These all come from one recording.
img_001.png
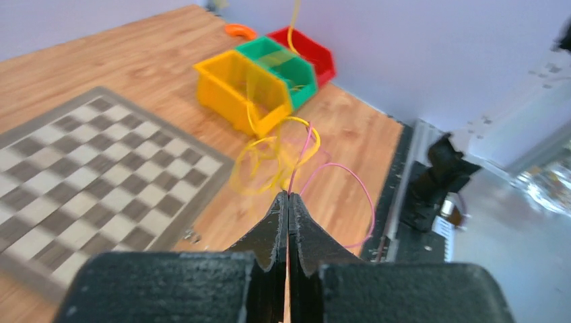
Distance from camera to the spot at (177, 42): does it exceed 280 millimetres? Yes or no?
yes
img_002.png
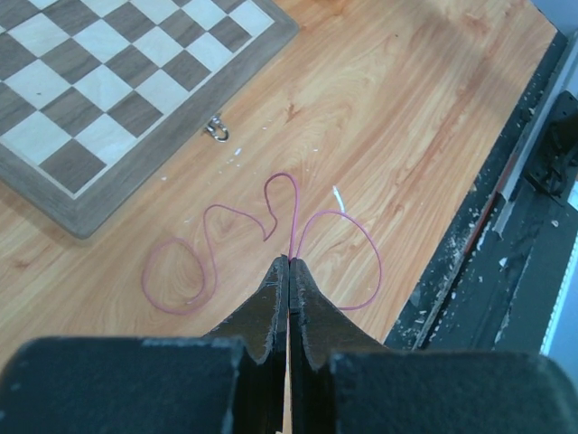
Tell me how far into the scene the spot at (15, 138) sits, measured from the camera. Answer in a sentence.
The camera is 264 millimetres from the spot at (15, 138).
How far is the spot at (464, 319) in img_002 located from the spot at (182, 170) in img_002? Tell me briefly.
Straight line: 305 millimetres.
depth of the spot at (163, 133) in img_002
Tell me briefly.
305 millimetres from the camera.
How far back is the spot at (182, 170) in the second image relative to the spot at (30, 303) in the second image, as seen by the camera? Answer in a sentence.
The gap is 68 millimetres.
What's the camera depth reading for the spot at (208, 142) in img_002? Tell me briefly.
Around 344 millimetres.
